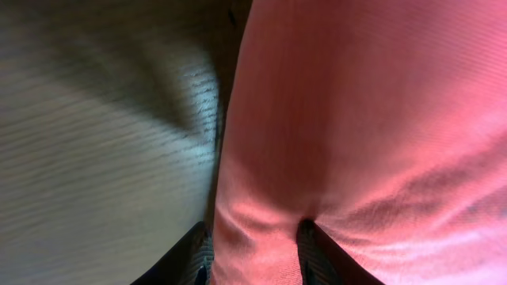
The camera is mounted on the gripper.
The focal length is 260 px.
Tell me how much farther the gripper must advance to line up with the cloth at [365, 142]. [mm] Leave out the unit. 23
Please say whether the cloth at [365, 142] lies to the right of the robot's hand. Yes
